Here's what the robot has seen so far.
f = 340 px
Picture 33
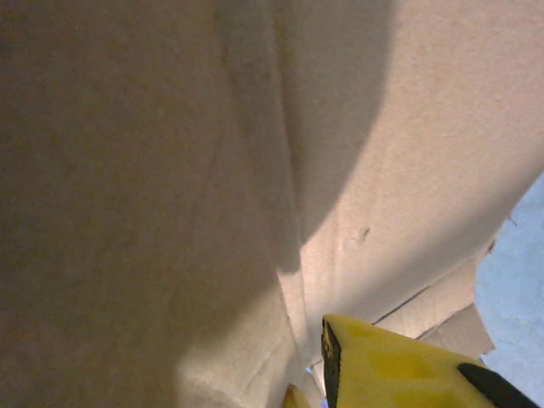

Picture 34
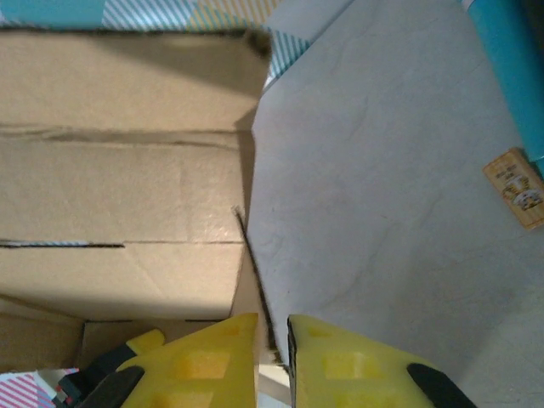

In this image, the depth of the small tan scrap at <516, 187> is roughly 25.8 centimetres.
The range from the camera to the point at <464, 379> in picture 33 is 5.9 centimetres.
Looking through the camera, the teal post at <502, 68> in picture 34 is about 24.7 centimetres away.
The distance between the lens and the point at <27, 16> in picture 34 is 34.2 centimetres.
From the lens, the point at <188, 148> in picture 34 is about 10.1 centimetres away.
